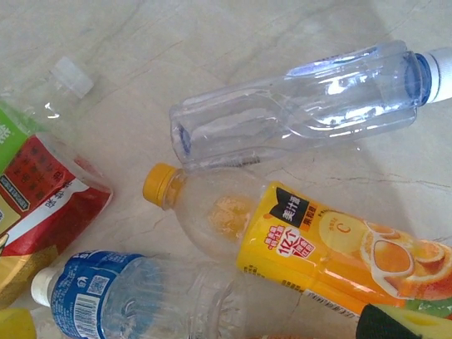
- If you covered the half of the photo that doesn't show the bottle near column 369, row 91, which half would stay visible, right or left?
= right
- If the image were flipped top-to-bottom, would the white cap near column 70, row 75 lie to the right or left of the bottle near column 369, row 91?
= left
